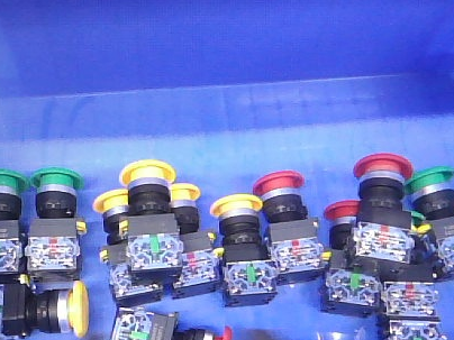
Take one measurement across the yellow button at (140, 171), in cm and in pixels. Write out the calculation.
True span ≈ 3.7 cm
Edges: (120, 173), (175, 169)
Apparent span = sqrt((175 - 120)^2 + (173 - 169)^2) = 55 px
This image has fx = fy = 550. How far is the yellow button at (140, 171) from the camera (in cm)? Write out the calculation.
Distance = focal length * true span / apparent span = 550 * 3.7 / 55 = 37.0 cm
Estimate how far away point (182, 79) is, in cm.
44.8
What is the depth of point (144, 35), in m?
0.401
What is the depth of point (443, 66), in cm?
46.3
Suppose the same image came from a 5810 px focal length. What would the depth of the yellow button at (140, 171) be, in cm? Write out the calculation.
Distance = focal length * true span / apparent span = 5810 * 3.7 / 55 = 390.9 cm
